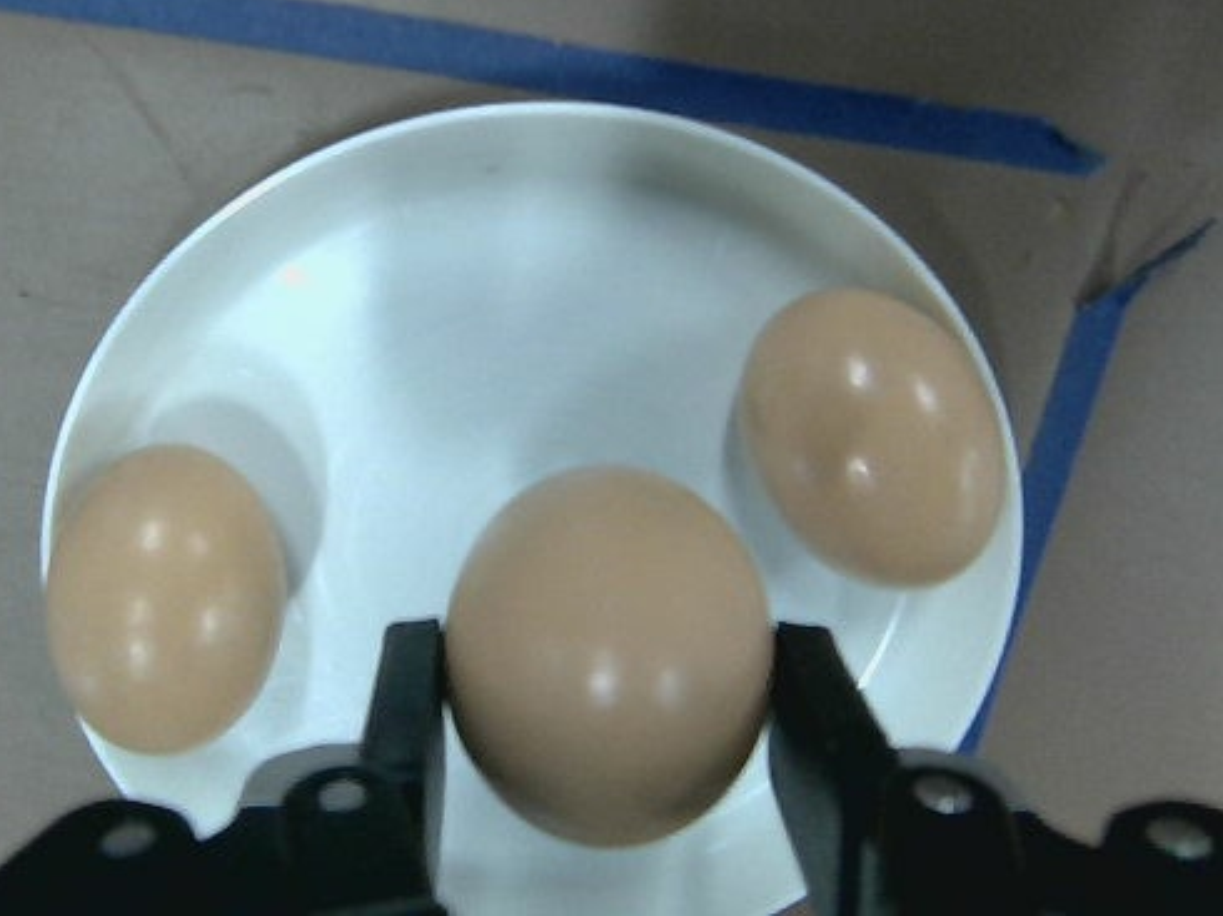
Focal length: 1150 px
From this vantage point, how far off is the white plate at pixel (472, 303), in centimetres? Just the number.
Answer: 21.4
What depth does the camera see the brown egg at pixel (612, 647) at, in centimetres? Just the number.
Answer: 13.0
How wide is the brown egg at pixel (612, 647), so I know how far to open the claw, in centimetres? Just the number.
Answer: 3.9
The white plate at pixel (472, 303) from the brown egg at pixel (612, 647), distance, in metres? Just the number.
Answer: 0.095
